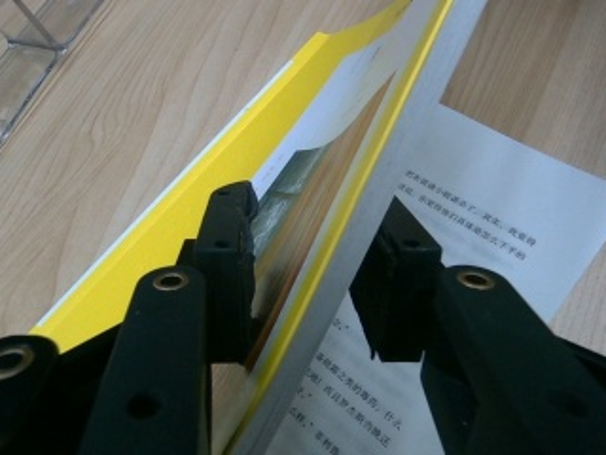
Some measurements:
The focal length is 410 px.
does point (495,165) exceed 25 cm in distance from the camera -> no
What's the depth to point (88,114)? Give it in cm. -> 22 cm or so.
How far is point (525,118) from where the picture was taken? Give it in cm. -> It's roughly 18 cm from the lens.
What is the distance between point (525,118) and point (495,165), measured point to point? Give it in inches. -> The distance is about 1 in.
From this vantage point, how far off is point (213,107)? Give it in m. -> Approximately 0.21 m.
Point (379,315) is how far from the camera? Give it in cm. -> That's 8 cm.
